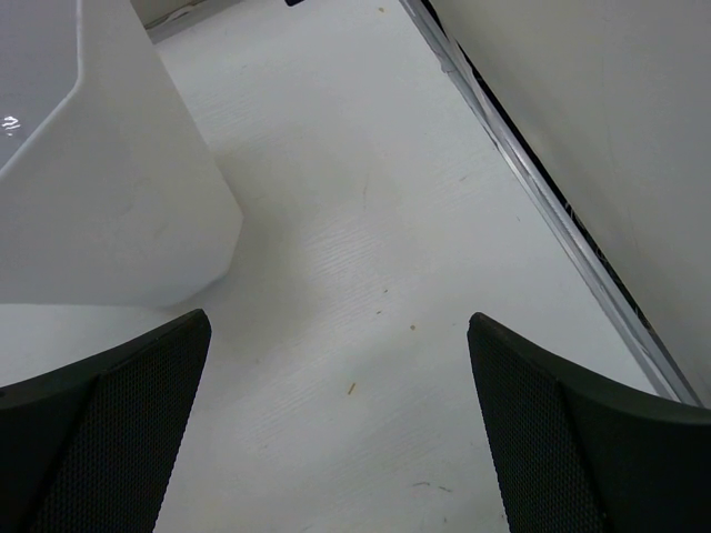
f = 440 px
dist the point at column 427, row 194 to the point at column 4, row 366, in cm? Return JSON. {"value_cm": 46.5}
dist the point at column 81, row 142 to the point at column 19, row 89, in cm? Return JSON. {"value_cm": 21.5}
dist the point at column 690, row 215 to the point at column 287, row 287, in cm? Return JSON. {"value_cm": 34.8}
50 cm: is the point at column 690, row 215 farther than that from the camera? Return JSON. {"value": false}
